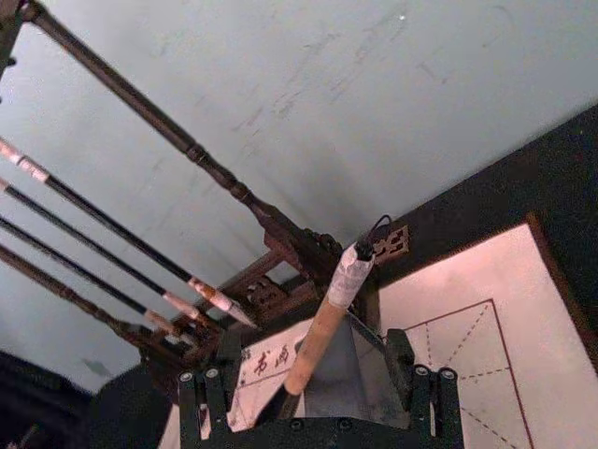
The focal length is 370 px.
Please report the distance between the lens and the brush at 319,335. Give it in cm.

19.8 cm.

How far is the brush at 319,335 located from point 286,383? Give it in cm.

5.4 cm.

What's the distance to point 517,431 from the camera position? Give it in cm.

19.1 cm.

